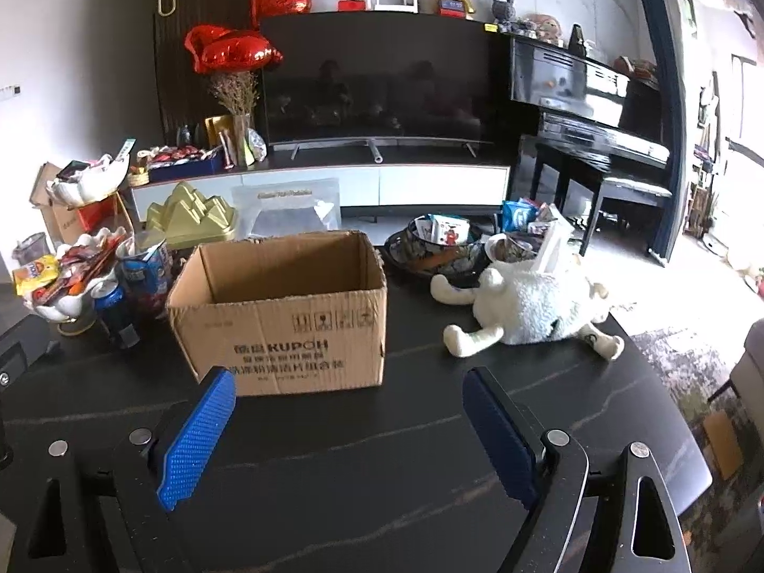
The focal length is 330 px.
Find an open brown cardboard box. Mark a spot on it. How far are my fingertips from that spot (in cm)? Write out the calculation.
Where the fingertips would meet: pixel (352, 366), depth ≈ 12.9 cm
Open brown cardboard box: pixel (281, 310), depth ≈ 31.1 cm
Forward = object depth - fingertip depth = 31.1 - 12.9 = 18.2 cm
Right of the fingertips ≈ -6.7 cm
Down from the fingertips ≈ -0.4 cm
Straight-line distance = √(forward² + right² + down²) = √(18.2² + (-6.7)² + (-0.4)²) = 19.4 cm
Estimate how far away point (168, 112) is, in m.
1.523
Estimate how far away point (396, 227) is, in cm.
167.8
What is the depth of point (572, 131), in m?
1.179
